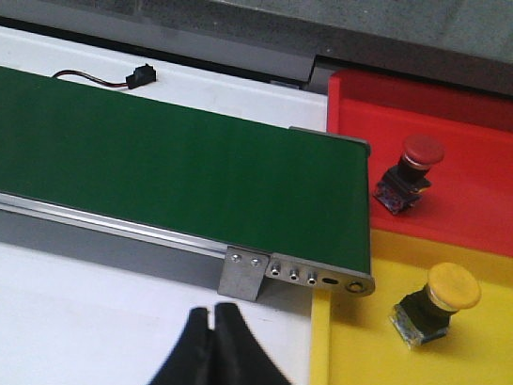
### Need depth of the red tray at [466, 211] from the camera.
48.4cm

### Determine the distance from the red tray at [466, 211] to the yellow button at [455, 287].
17.9cm

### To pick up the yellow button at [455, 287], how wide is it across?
3.6cm

